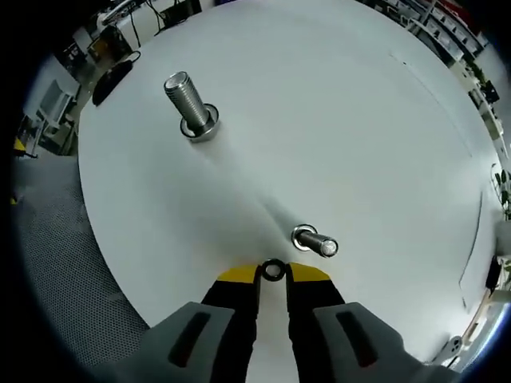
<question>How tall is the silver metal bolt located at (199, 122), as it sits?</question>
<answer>About 6.7 centimetres</answer>
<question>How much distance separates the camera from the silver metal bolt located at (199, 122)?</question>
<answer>About 12.1 centimetres</answer>
